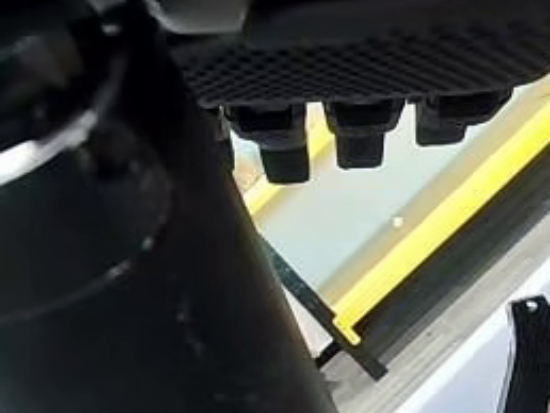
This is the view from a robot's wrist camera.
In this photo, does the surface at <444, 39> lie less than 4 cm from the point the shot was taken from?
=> no
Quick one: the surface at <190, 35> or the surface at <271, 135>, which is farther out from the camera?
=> the surface at <271, 135>
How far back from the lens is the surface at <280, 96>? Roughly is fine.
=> 8 cm
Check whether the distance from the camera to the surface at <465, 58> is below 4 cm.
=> no
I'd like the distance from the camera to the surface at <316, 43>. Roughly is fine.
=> 7 cm
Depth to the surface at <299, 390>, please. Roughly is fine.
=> 7 cm
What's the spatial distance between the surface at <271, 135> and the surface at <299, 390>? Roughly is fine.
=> 6 cm
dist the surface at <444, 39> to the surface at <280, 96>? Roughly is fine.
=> 2 cm
